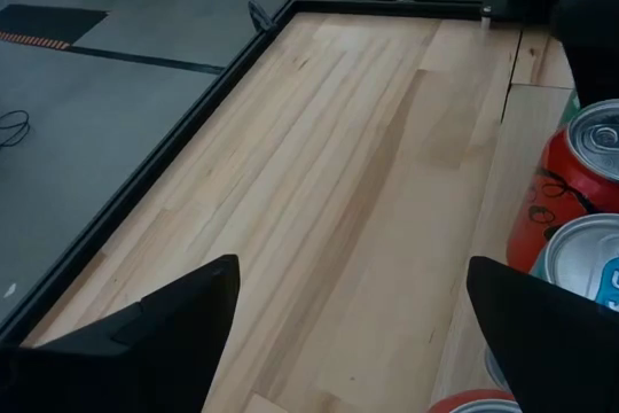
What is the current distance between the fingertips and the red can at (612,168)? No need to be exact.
About 5 inches
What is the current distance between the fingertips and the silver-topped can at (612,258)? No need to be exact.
About 4 inches
